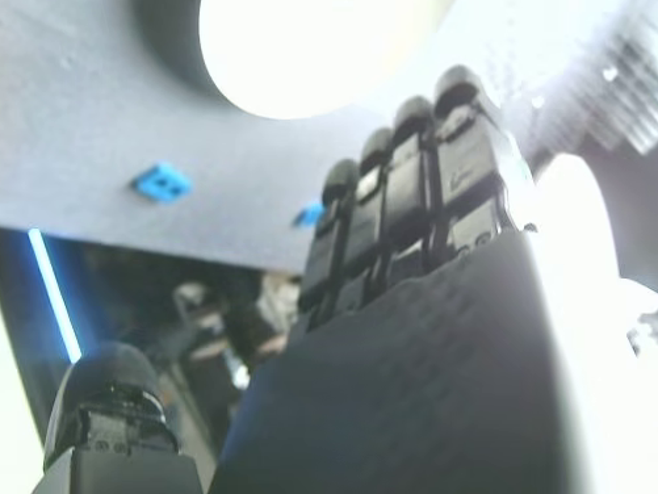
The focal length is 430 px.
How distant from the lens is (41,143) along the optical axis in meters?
0.266

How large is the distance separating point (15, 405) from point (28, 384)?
0.026 meters

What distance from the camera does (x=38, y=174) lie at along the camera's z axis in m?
0.286

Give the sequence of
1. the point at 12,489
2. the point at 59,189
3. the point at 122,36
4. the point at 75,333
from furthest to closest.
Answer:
the point at 75,333 > the point at 12,489 > the point at 59,189 > the point at 122,36

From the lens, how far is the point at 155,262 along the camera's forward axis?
5.051 ft

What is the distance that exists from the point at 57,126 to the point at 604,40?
631 mm

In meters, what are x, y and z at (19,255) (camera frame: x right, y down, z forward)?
(-0.406, 0.011, 0.573)

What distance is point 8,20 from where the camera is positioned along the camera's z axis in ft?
0.642

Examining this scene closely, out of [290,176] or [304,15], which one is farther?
[290,176]

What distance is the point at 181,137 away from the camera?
0.324 m

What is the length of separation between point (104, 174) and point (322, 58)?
0.594 feet

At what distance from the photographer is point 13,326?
51.2cm

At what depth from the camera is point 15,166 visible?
271 mm

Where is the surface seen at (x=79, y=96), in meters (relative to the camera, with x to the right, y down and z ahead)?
(-0.143, -0.087, 0.250)

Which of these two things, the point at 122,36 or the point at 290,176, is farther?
the point at 290,176

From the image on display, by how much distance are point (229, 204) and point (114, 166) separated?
141 mm

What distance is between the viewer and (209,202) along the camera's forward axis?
0.426 m

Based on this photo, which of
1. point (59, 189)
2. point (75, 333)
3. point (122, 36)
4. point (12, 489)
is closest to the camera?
point (122, 36)

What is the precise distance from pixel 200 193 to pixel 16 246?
347mm

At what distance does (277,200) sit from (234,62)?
0.760 ft

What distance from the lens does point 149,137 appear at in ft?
1.008

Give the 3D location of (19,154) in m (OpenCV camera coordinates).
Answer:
(-0.188, -0.056, 0.265)

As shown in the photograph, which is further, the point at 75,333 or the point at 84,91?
the point at 75,333
